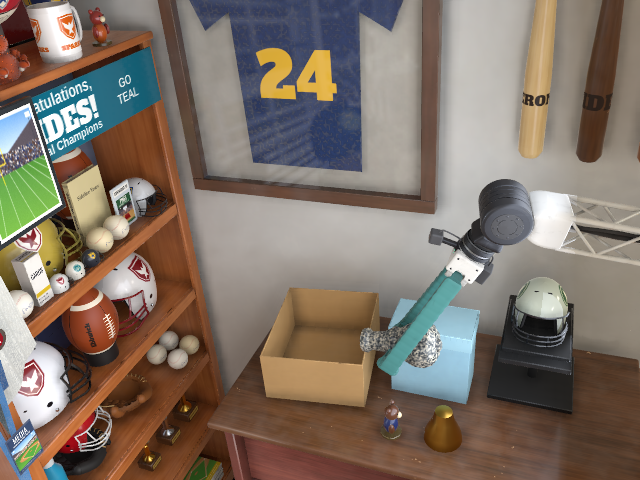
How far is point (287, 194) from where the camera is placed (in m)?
1.811

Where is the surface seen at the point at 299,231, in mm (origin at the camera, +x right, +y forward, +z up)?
(-64, 1917, 27)

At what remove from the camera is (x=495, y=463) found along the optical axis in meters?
1.365

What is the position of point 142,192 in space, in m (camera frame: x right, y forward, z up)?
(-0.540, 1.860, 0.145)

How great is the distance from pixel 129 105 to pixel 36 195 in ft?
1.397

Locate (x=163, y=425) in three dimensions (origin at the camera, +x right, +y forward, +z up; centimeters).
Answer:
(-58.9, 229.8, -69.8)

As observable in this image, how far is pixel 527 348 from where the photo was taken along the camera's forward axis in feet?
4.667

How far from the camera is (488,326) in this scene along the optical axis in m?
1.844

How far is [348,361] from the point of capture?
1.682 meters

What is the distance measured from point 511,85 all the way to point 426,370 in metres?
0.723

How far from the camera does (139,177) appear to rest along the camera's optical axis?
1994mm

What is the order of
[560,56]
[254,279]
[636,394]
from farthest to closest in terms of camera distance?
[254,279]
[636,394]
[560,56]

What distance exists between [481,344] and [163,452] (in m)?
1.288

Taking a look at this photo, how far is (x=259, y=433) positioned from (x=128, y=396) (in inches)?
30.36

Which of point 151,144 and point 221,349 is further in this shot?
point 221,349

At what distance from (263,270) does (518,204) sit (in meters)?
1.163

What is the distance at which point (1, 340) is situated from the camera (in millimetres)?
1304

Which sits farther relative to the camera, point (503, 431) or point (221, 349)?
point (221, 349)

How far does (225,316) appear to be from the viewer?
7.333 ft

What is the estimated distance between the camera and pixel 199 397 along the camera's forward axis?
2481mm

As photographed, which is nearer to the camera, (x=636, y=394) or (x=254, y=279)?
(x=636, y=394)

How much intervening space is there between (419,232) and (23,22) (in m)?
1.259

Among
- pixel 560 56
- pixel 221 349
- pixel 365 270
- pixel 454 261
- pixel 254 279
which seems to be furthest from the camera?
pixel 221 349
